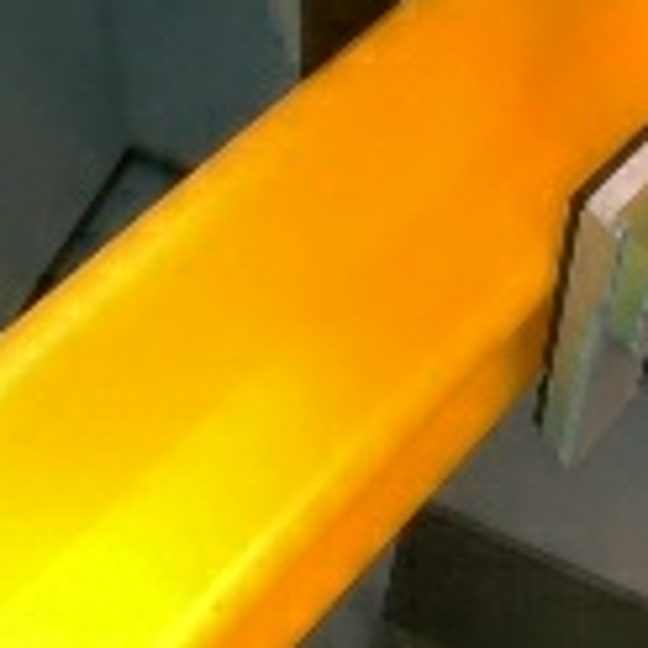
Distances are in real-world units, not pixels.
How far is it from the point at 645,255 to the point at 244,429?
6.5 centimetres

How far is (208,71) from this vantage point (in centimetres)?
45.7

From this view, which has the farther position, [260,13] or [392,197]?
[260,13]

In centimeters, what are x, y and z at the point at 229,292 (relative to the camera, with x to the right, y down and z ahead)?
(-1.5, -0.4, 13.7)

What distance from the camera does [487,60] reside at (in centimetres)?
15.6

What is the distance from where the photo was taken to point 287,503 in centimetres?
12.7

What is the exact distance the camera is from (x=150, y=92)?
46.7 cm

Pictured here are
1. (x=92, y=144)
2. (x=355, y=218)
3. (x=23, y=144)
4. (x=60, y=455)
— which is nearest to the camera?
(x=60, y=455)

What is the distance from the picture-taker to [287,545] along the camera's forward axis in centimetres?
12.6

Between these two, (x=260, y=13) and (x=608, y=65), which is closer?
(x=608, y=65)

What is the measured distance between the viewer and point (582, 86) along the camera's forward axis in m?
0.155

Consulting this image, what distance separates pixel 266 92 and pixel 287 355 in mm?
324

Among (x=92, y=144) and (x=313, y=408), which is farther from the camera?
(x=92, y=144)

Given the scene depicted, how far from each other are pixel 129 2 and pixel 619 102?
1.203 feet

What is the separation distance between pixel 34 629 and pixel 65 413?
2.4 centimetres

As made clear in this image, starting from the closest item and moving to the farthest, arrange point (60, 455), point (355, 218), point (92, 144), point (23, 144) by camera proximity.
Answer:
point (60, 455) → point (355, 218) → point (23, 144) → point (92, 144)

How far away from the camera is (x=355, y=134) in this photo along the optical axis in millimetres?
147

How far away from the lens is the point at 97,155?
17.95 inches

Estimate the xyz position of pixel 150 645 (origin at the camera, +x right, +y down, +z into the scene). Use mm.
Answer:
(-25, 35, 118)

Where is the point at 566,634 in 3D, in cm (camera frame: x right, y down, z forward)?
(9.4, 9.0, 30.7)

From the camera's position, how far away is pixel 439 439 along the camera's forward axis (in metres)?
0.147

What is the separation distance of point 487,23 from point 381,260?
4.1 centimetres

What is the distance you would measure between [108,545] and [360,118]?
2.69 inches
